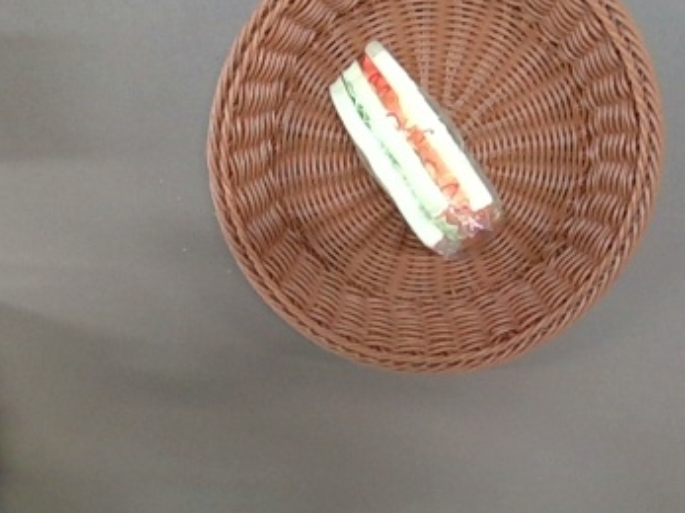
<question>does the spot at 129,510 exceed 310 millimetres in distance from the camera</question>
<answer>Yes.</answer>
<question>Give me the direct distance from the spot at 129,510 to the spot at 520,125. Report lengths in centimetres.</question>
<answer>The Euclidean distance from the spot at 129,510 to the spot at 520,125 measures 44.4 centimetres.</answer>
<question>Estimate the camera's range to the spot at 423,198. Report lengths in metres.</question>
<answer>Looking through the camera, the spot at 423,198 is about 0.445 metres away.</answer>
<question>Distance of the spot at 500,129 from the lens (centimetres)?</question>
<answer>Measured from the camera, the spot at 500,129 is 52.8 centimetres away.</answer>
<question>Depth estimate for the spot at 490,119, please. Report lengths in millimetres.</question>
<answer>The spot at 490,119 appears at a camera distance of 528 millimetres.</answer>
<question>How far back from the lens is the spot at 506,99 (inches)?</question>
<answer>In camera coordinates, the spot at 506,99 has a depth of 20.7 inches.</answer>
